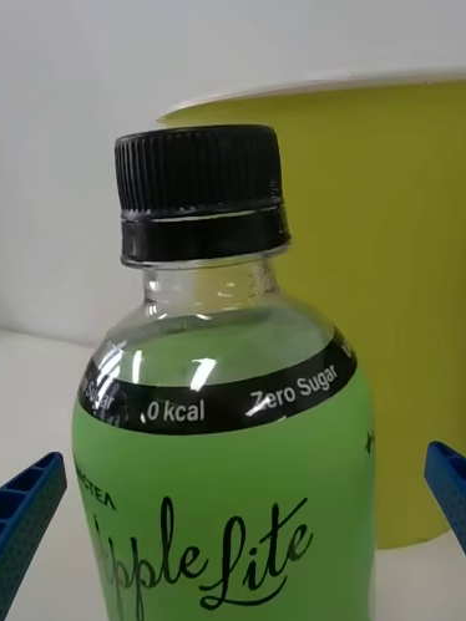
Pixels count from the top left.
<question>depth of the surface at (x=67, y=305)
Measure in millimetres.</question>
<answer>634 mm.</answer>
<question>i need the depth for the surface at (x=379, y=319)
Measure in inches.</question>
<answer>8.5 in.</answer>
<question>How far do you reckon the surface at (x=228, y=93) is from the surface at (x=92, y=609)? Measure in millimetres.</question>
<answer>375 mm.</answer>
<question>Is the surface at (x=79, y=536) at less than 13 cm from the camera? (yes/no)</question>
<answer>No.</answer>
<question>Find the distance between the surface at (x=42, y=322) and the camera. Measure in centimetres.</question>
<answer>67.6 cm.</answer>
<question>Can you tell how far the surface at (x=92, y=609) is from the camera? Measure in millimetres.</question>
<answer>237 mm.</answer>
